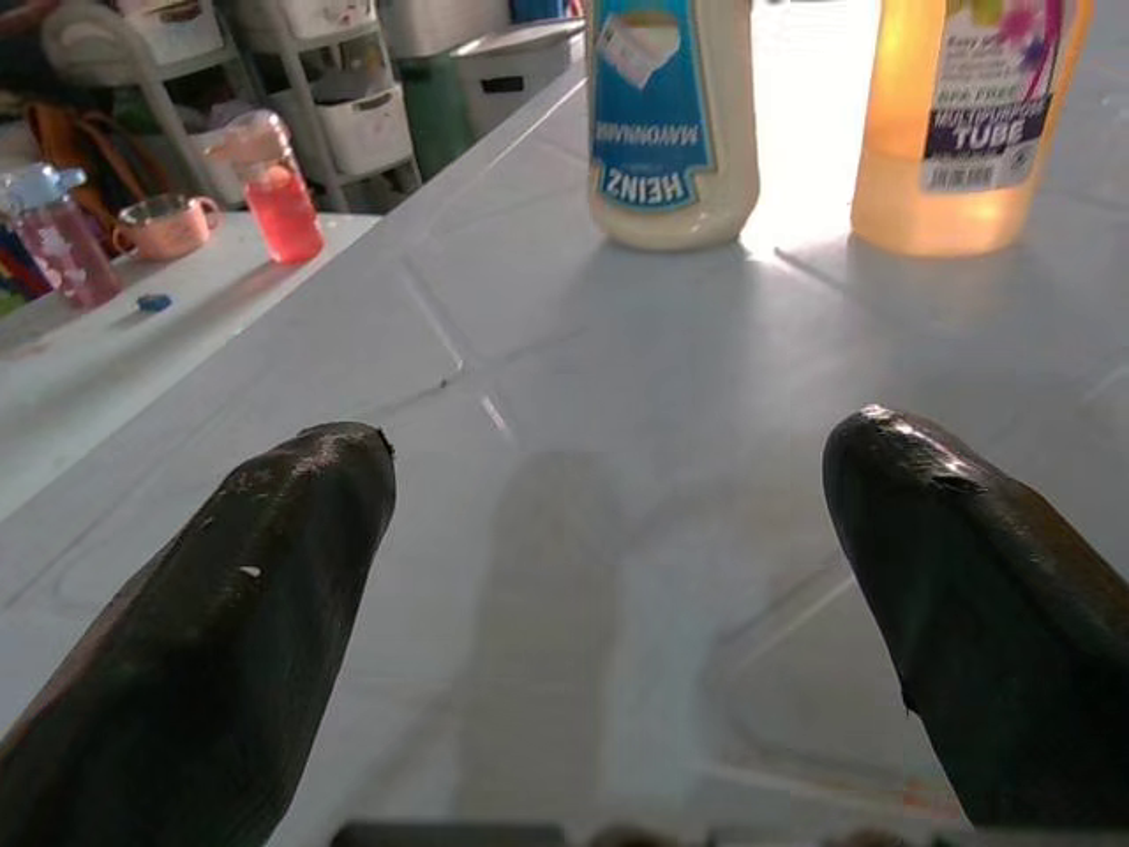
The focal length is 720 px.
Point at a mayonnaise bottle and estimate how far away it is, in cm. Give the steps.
Position in the image: (674, 124)
Opposite edges: (589, 126), (753, 124)
Size in pixels = √((753 - 589)² + (126 - 124)²) = 164 px
Actual size ≈ 5.3 cm
Depth = focal length × actual size / size in pixels = 720 × 5.3 / 164 = 23.3 cm
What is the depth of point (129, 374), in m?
0.782
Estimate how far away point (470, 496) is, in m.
0.162
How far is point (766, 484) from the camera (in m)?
0.153
